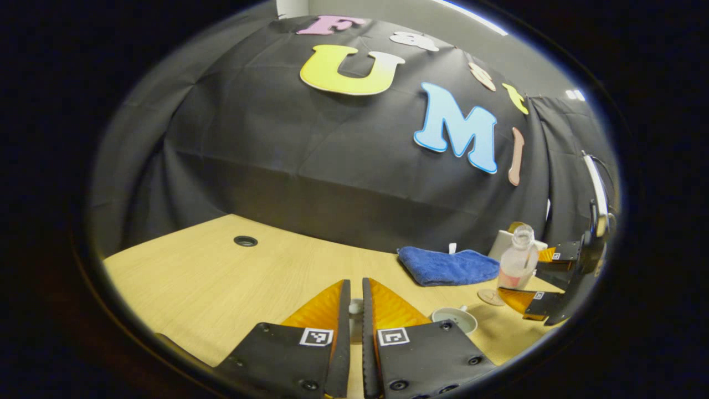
[request] What's the 3D distance the folded blue cloth near column 448, row 266 to the wooden table near column 221, row 277?
[reply] The distance is about 51.0 centimetres.
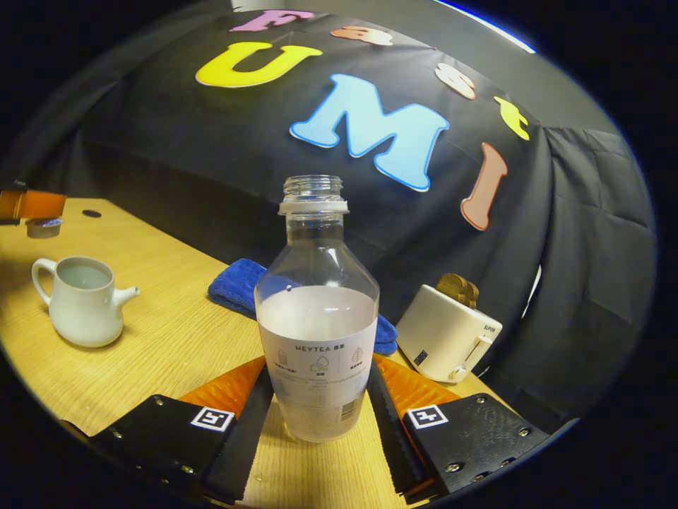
[request] What's the 3D distance the spot at column 154, row 216 to the white toaster near column 448, row 332?
[reply] The distance is about 68.7 centimetres.
